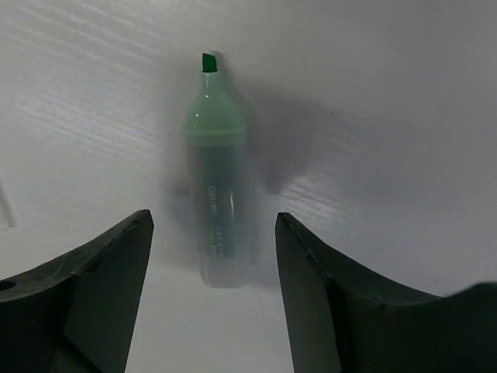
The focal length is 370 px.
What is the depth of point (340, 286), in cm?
7.4
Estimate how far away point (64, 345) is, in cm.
7.2
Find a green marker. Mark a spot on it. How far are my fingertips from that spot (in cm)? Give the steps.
Where the fingertips would meet: at (211, 219), depth: about 14.9 cm
Green marker: at (214, 124), depth: about 13.9 cm
Ahead = object depth - fingertip depth = 13.9 - 14.9 = -1.0 cm
Right of the fingertips: about 0.2 cm
Down from the fingertips: about -3.7 cm
Straight-line distance = sqrt(ahead^2 + right^2 + down^2) = sqrt((-1.0)^2 + 0.2^2 + (-3.7)^2) = 3.8 cm
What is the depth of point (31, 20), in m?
0.13
